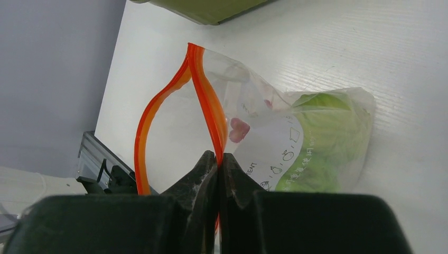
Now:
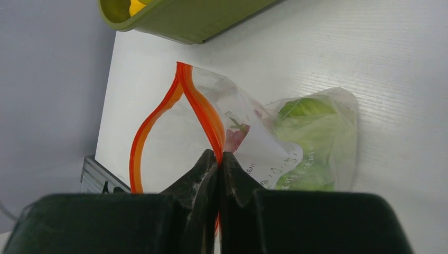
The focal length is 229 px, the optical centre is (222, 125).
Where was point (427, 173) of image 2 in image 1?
[441, 179]
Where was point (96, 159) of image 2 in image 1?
[96, 134]
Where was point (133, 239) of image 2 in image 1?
on the gripper
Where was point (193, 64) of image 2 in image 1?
[205, 46]
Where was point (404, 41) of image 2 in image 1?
[437, 40]
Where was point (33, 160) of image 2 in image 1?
[31, 130]
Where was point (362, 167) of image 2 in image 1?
[374, 167]
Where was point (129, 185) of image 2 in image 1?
[128, 164]
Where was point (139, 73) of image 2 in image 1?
[147, 50]
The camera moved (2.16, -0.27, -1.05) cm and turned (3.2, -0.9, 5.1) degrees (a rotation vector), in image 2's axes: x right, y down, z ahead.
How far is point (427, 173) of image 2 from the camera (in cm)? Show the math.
Match in image 1: (441, 179)
Lens distortion: small
Without the rotation = (441, 179) rotated by (-3.2, 0.9, -5.1) degrees = (455, 173)
Disparity in x = 455 - 427 = 28 px
Pixels from centre = 455 - 222 = 233 px
Depth = (focal length * move right - pixels from centre * move ahead) / disparity = (229 * 2.16 - 233 * (-1.05)) / 28 = (494.64 - (-244.65)) / 28 = 739.29 / 28 = 26.4 cm
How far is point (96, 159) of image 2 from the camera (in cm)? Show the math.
Match in image 1: (96, 134)
Lens distortion: small
Without the rotation = (96, 134) rotated by (-3.2, 0.9, -5.1) degrees = (102, 158)
Disparity in x = 102 - 96 = 6 px, too small to triangulate
Estimated depth: about 67.6 cm
